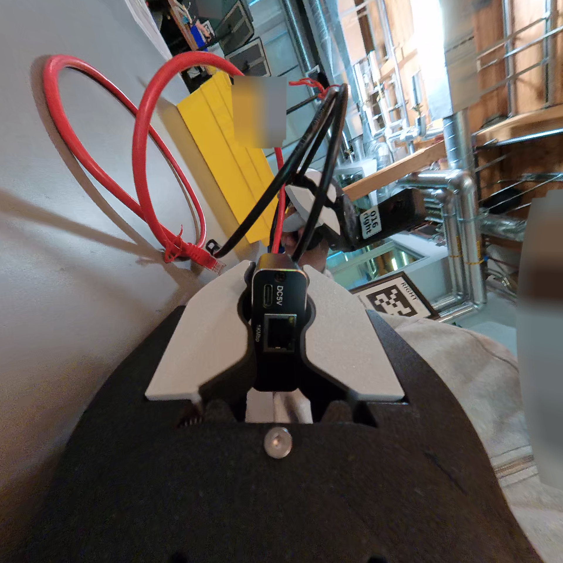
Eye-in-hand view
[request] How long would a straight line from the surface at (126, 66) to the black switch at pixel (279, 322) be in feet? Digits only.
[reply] 1.1
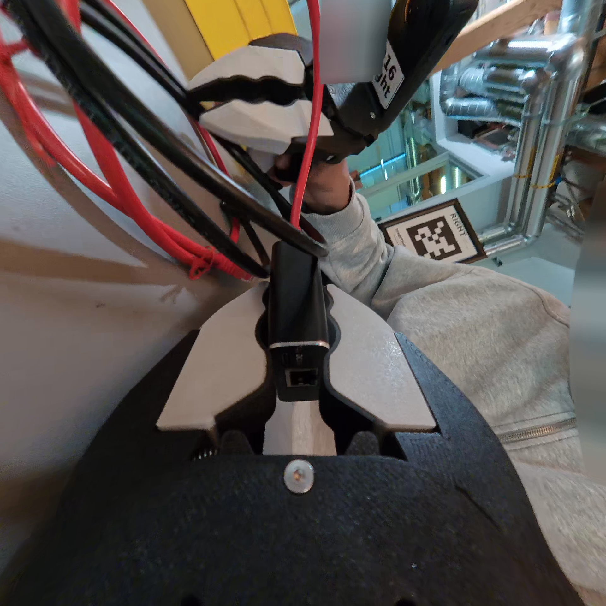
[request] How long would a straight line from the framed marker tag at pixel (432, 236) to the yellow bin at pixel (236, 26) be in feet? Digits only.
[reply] 2.7
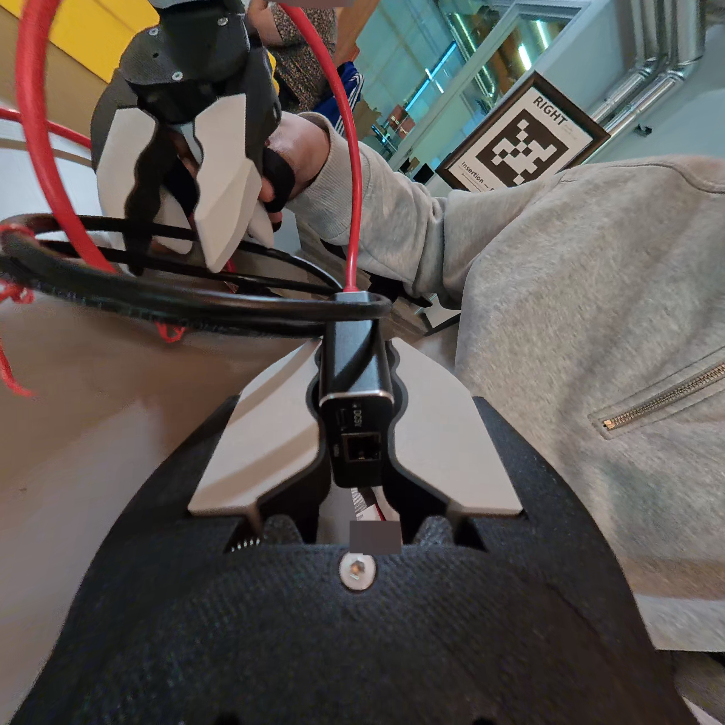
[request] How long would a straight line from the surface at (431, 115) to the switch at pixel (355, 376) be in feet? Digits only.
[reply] 14.3
